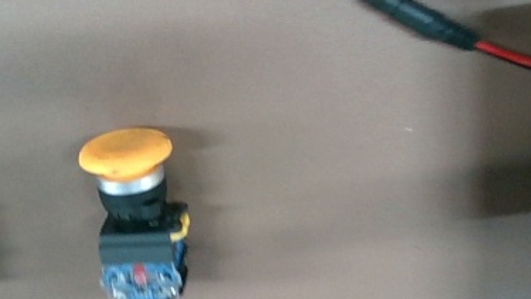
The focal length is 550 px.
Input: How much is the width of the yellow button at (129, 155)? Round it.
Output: Around 0.04 metres.
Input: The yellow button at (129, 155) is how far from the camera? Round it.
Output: Around 0.22 metres.
